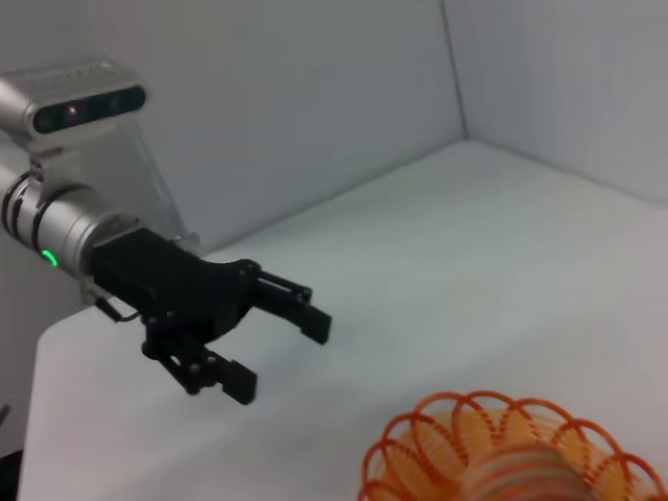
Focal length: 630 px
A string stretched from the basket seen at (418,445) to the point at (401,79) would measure 51.9 centimetres.
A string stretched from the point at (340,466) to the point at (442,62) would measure 55.1 centimetres.
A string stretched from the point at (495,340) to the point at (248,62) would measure 42.5 centimetres.
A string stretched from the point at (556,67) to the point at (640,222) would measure 17.3 centimetres.
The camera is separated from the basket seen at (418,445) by 38.7 centimetres.
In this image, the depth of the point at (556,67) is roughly 61.3 centimetres.
